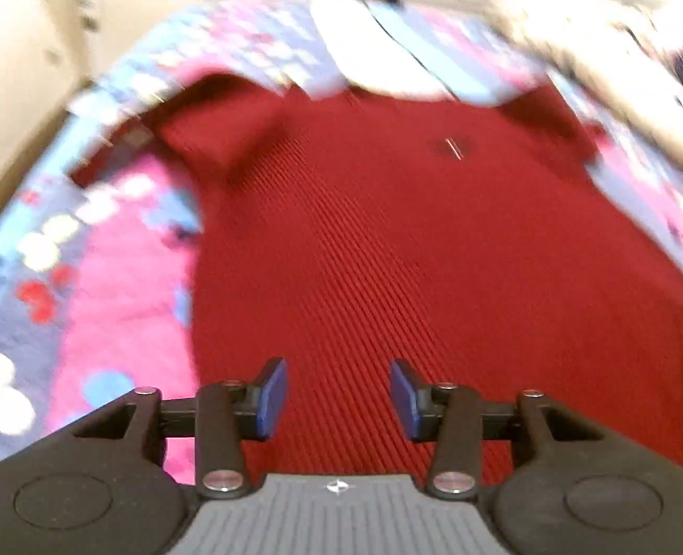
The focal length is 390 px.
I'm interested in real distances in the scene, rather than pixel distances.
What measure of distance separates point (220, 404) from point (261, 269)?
205mm

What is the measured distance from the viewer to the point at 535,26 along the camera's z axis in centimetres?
103.4

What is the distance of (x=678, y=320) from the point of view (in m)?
0.279

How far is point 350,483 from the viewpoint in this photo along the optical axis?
2.38 inches

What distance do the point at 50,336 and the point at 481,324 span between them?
12.70 inches

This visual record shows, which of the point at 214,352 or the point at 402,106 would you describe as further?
the point at 402,106

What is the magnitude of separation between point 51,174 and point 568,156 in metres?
0.687

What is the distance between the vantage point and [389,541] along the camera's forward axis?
0.047 metres

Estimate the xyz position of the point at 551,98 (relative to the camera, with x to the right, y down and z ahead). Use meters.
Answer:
(0.325, -0.276, 0.498)

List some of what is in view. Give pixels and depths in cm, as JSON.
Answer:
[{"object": "red ribbed sweater", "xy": [405, 247], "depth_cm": 31.9}]

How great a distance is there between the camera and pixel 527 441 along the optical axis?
0.073 m

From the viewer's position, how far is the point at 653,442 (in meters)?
0.204

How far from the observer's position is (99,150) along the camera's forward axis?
0.367m

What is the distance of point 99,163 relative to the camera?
0.369 meters

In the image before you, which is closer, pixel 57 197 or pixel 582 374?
pixel 582 374

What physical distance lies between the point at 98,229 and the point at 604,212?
0.548 m

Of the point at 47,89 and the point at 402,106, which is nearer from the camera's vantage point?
the point at 402,106

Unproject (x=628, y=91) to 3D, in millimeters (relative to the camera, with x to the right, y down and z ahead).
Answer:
(747, -481, 732)
